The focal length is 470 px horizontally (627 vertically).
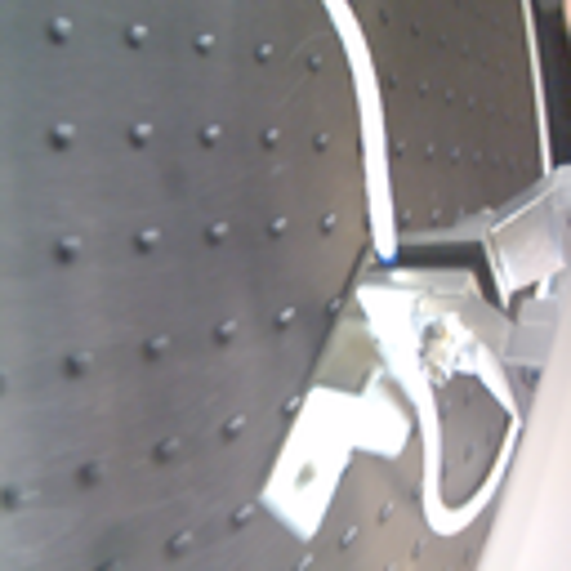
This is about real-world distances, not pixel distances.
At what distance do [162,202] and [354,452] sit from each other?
0.108 metres

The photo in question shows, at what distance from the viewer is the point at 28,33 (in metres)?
0.115

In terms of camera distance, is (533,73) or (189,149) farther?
(533,73)

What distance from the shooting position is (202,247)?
0.149 m

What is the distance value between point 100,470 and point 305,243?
9.4 cm

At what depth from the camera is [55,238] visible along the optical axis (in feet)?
0.397

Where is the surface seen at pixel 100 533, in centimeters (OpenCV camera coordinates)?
(-5.4, 5.5, 12.5)

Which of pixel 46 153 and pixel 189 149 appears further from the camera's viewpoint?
pixel 189 149

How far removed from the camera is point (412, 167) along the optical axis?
8.46 inches

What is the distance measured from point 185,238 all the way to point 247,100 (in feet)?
0.147

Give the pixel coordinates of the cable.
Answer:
(368, 136)

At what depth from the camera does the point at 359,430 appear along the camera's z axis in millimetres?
170

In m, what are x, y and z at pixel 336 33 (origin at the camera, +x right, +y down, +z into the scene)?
(0.023, -0.080, 0.187)

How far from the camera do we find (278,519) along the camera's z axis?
0.539ft

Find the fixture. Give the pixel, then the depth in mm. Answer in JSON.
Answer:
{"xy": [336, 434], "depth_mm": 176}

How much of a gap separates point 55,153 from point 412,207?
0.514 feet

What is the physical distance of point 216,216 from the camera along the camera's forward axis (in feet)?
0.499

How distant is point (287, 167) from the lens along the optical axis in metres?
0.170

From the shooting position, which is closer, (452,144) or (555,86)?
(452,144)
